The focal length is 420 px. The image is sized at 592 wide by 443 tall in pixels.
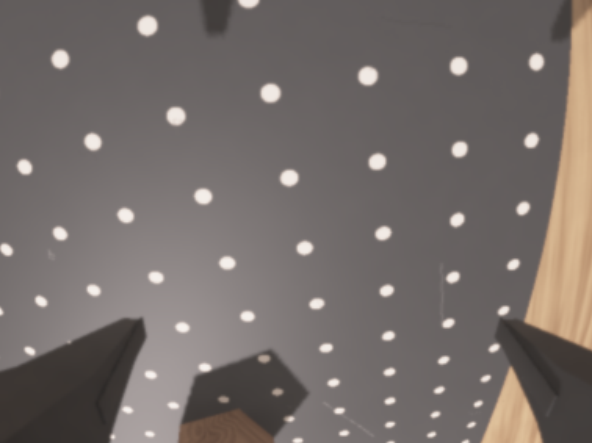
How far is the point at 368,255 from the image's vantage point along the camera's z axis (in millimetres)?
136

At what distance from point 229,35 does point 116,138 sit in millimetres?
41

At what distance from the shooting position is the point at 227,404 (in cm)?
17.9

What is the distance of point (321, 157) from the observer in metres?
0.116

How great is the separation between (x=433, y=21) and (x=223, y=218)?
0.081 metres

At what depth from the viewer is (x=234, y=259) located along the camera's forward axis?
0.133 metres

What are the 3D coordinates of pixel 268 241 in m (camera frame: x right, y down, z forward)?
(-0.009, 0.006, 0.130)

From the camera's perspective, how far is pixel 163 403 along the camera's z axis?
0.176m

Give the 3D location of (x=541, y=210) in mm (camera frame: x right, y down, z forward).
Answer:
(86, -6, 130)

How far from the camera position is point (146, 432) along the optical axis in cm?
19.1

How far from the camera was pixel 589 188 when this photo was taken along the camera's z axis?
127 mm

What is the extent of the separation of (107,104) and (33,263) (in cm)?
6.7

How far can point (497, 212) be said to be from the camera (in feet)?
0.425

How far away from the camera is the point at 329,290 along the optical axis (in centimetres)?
14.3

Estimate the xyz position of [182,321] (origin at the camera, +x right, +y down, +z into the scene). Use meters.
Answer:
(-0.042, 0.036, 0.147)
